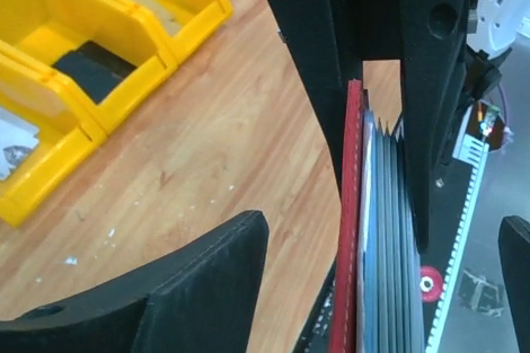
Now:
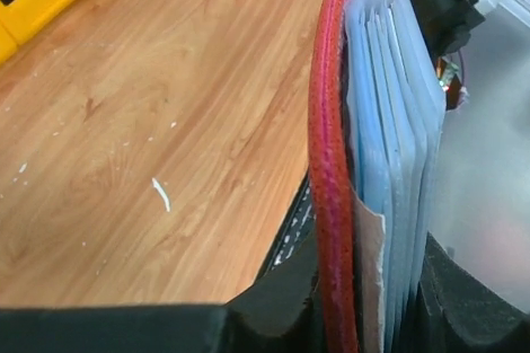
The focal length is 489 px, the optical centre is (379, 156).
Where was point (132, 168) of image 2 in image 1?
[197, 227]
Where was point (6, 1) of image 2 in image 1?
[97, 101]
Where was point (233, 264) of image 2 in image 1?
[286, 308]
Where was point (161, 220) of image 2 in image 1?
hidden
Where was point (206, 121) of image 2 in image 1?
[260, 182]
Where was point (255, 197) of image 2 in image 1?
[305, 246]
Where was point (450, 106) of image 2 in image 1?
[494, 147]
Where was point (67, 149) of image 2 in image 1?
[145, 215]
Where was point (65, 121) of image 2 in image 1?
[144, 192]
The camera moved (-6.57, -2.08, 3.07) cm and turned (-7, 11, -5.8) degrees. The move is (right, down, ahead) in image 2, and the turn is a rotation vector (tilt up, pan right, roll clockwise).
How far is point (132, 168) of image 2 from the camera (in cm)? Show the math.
Same point in image 1: (197, 227)
Lens distortion: small
Corrected for the turn = (197, 227) rotated by (7, -11, 5.8) degrees = (79, 145)
Shift in x = 79 - 132 = -53 px
Pixels from centre = 79 - 379 = -300 px
Depth = (focal length * move right - pixels from centre * move ahead) / shift = (489 * (-6.57) - (-300) * 3.07) / (-53) = (-3212.73 - (-921)) / (-53) = -2291.73 / (-53) = 43.2 cm
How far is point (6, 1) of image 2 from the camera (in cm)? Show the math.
Same point in image 1: (97, 101)
Lens distortion: too large to triangulate
Depth by eye ~ 42.4 cm
